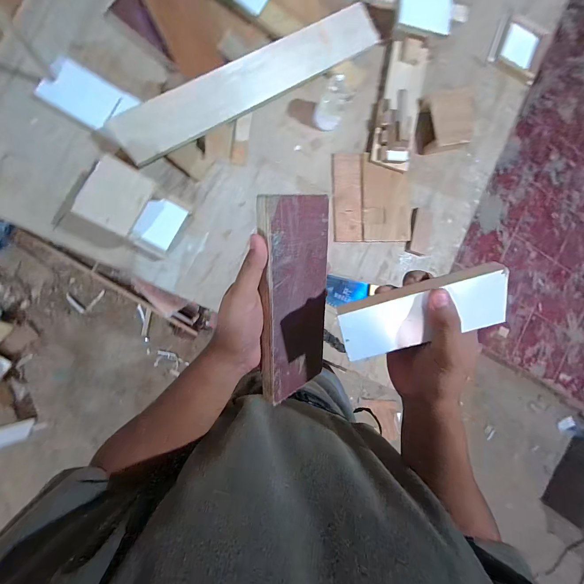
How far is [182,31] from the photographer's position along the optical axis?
618mm

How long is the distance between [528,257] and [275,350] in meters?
1.807

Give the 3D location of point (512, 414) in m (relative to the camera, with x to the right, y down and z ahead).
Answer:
(1.266, 0.704, 1.646)

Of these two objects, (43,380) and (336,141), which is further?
(43,380)

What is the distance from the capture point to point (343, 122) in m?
0.704

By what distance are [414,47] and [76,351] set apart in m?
1.704

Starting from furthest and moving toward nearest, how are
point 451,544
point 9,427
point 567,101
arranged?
point 567,101 → point 9,427 → point 451,544

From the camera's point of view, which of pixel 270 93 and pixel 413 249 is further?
pixel 413 249

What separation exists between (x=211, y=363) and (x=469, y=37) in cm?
104.5

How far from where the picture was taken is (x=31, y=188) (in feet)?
1.923

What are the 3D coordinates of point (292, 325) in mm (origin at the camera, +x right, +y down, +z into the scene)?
(0, 36, 305)

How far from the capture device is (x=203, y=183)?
659 mm

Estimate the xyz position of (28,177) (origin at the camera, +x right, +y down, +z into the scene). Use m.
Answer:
(-0.534, -0.233, 0.582)

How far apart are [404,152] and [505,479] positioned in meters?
1.934

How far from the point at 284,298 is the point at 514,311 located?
5.525ft

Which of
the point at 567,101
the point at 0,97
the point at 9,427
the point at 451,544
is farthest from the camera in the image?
the point at 567,101

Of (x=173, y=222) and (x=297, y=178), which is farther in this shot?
(x=297, y=178)

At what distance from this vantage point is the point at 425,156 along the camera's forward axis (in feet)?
2.487

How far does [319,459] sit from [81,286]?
1423mm

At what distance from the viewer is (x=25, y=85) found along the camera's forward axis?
0.580 meters

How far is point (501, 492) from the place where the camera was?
1616mm

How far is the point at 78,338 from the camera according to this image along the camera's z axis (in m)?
1.334

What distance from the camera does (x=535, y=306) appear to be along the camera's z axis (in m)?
1.541
